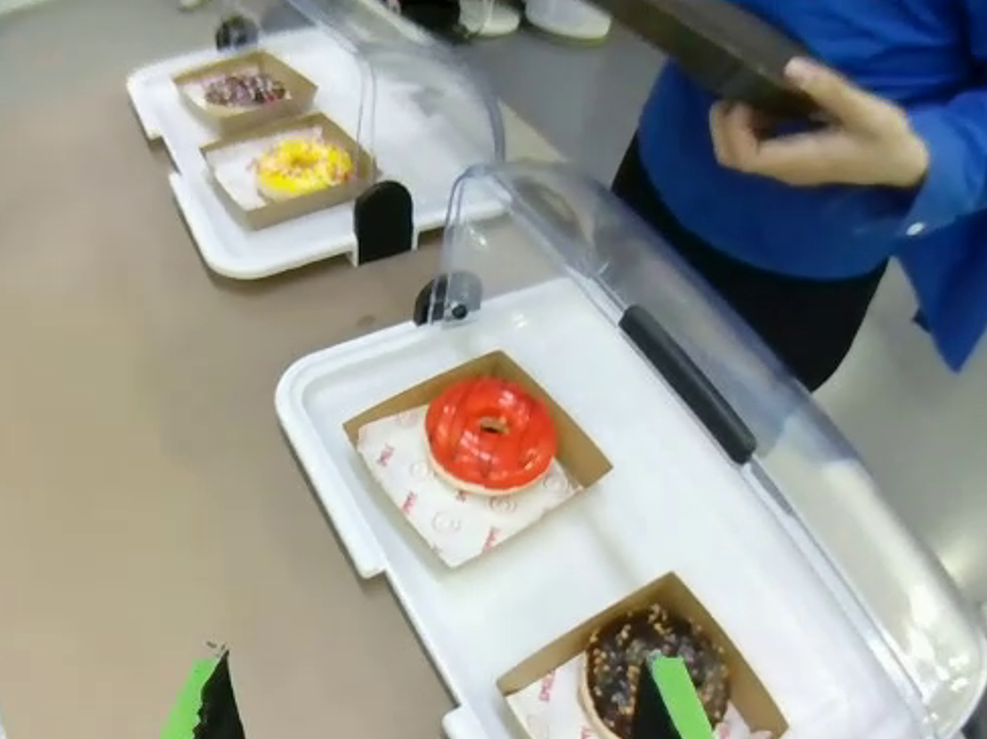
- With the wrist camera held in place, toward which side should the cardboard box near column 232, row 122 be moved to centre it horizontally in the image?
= right
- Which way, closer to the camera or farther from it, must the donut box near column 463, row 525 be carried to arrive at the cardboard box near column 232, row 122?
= farther
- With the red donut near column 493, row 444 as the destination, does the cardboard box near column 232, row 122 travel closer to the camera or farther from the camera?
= closer
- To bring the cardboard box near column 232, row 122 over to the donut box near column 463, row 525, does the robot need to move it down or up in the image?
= down
